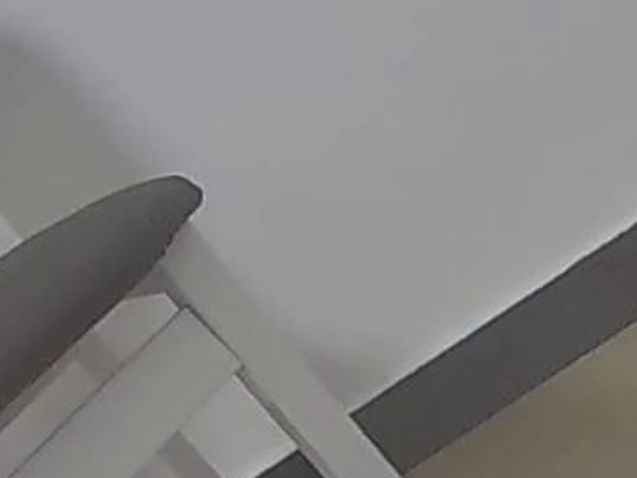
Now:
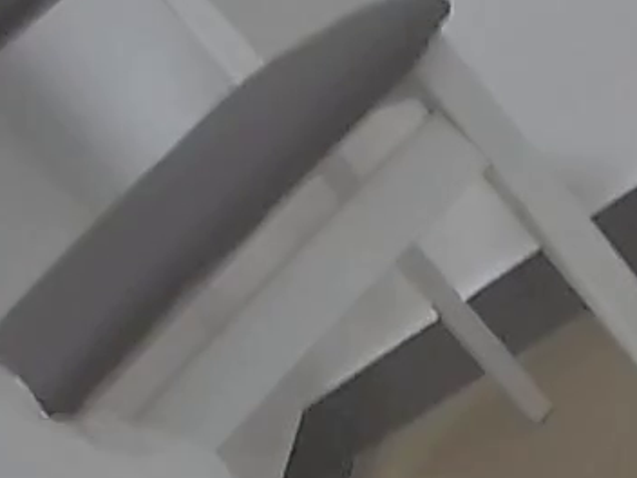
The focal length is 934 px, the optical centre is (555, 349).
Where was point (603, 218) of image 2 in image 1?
[364, 415]
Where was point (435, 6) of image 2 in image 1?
[187, 194]
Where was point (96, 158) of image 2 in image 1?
out of view
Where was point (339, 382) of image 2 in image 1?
out of view
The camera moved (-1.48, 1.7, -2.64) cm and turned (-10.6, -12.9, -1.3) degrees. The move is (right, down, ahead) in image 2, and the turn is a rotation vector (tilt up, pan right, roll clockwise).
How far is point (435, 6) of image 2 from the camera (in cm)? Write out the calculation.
In image 1: (187, 194)
Lens distortion: too large to triangulate
Depth by eye ≈ 44.5 cm
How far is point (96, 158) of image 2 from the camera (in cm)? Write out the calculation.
In image 1: out of view, so can't triangulate
Depth by eye ≈ 92.3 cm
